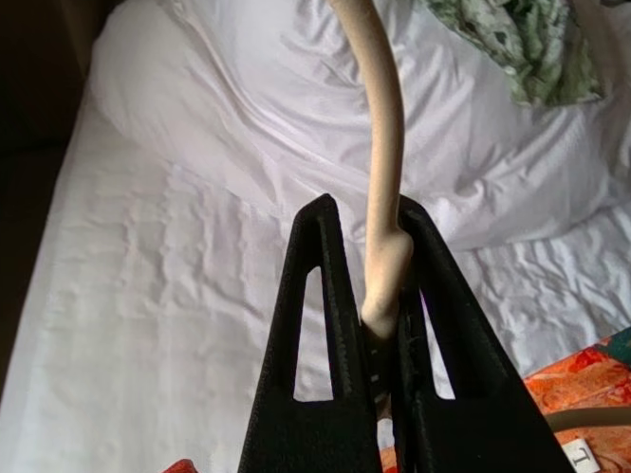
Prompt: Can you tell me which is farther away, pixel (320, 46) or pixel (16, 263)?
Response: pixel (16, 263)

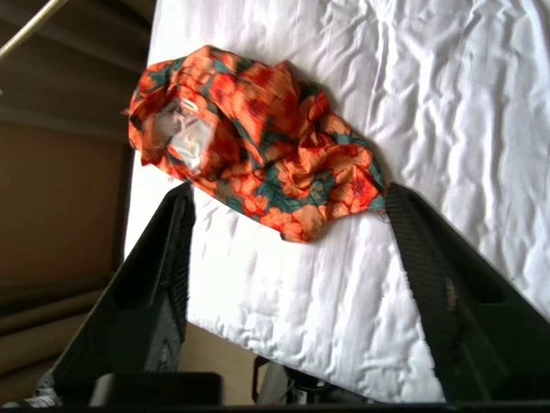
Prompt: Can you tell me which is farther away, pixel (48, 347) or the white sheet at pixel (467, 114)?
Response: pixel (48, 347)

